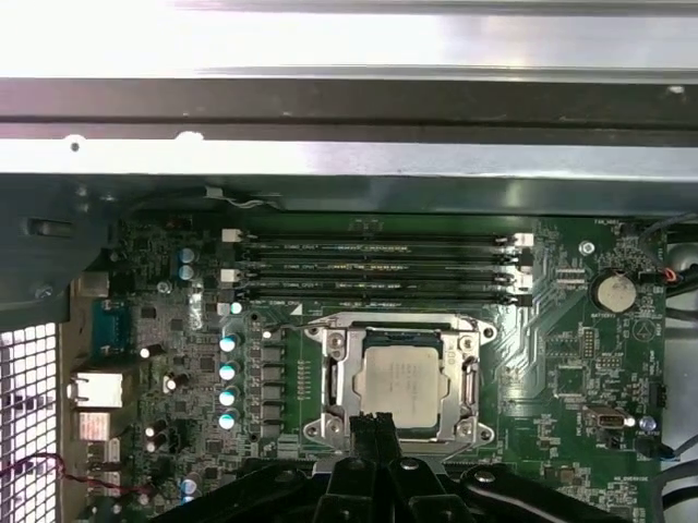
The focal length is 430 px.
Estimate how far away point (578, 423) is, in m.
0.233
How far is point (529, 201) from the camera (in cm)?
19.3
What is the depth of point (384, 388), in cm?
22.6
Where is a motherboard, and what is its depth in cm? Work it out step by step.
Pixel: (253, 327)
Edge pixels: (85, 365), (661, 366)
Apparent size = √((661 − 85)² + (366 − 365)²) = 576 px
Physical size ≈ 30.2 cm
Distance = focal length × physical size / apparent size = 430 × 30.2 / 576 = 22.5 cm
